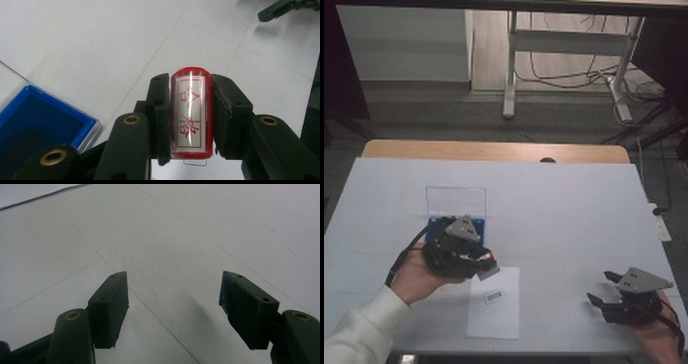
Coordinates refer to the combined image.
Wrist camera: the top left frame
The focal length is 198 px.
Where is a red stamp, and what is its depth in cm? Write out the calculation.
Location: (191, 113)
Edge pixels: (191, 67), (191, 159)
Apparent size = 159 - 67 = 92 px
Physical size ~ 4.8 cm
Distance = focal length * physical size / apparent size = 198 * 4.8 / 92 = 10.3 cm
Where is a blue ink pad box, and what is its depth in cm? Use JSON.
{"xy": [24, 132], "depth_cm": 18.6}
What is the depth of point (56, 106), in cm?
19.7
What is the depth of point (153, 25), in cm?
26.6
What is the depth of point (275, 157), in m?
0.060
